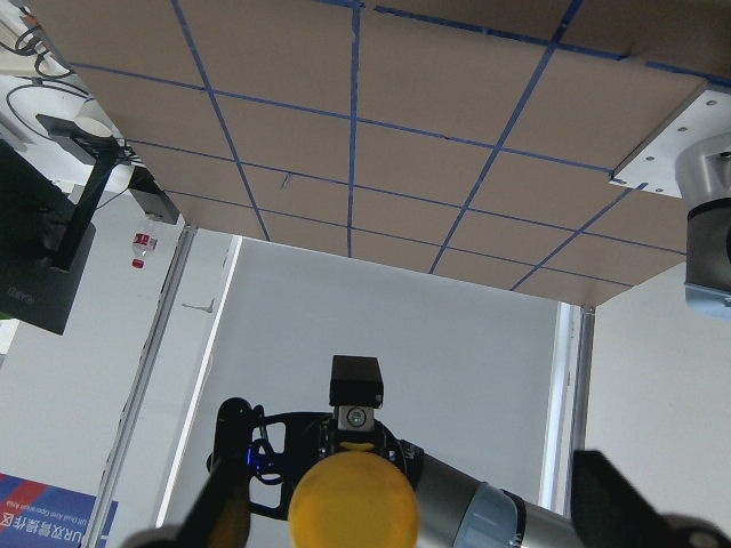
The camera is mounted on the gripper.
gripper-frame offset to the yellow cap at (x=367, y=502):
1.3 cm left, 6.4 cm down, 9.6 cm forward
